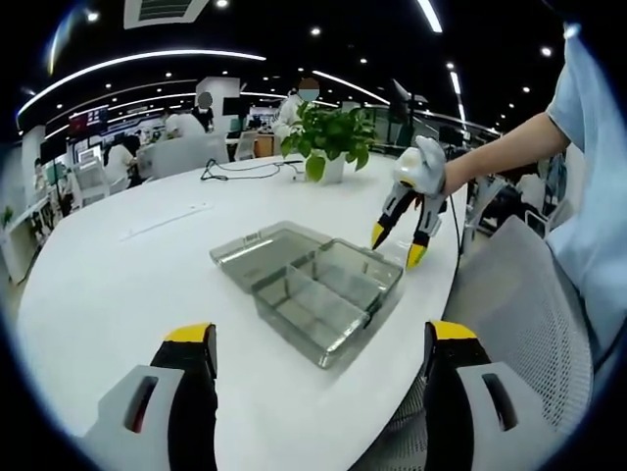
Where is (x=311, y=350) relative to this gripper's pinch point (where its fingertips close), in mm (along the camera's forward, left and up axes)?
(80, 12, -65)

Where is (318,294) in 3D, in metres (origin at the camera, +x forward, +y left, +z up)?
(0.270, 0.000, -0.081)

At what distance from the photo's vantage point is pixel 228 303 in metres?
0.239

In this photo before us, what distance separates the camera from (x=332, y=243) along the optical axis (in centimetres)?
31.1

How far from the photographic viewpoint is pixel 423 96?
12.280 ft

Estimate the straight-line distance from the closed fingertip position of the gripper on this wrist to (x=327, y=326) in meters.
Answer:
0.120

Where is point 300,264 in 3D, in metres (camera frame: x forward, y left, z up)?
(0.269, 0.024, -0.040)

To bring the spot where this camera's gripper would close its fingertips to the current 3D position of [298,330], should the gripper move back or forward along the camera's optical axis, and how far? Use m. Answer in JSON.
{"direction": "forward", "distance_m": 0.054}

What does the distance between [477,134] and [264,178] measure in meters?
5.682

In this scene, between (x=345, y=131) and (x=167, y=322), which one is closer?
(x=167, y=322)

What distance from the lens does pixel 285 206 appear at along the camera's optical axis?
531 millimetres

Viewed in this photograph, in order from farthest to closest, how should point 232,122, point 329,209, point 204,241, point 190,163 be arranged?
point 232,122 > point 190,163 > point 329,209 > point 204,241

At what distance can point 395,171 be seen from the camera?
26.8 cm

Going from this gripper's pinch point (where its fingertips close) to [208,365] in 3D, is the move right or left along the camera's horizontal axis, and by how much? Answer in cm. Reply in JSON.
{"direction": "left", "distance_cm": 5.3}

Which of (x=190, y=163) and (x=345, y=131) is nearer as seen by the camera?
(x=345, y=131)

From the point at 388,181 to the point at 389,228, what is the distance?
65.6 centimetres

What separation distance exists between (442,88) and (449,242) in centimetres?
513.9

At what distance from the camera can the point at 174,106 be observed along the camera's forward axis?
3883mm

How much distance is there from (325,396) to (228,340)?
0.392 ft

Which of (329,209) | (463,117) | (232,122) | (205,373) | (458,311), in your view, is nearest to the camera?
(205,373)

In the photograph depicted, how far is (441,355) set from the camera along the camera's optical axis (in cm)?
6.8

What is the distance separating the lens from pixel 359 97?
175.31 inches

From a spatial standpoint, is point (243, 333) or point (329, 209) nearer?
point (243, 333)

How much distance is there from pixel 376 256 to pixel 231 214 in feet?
1.180

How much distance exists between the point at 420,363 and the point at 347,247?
19.2cm

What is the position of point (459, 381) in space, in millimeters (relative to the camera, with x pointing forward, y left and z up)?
(48, -52, -54)

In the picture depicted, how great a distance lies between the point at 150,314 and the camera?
0.629 feet
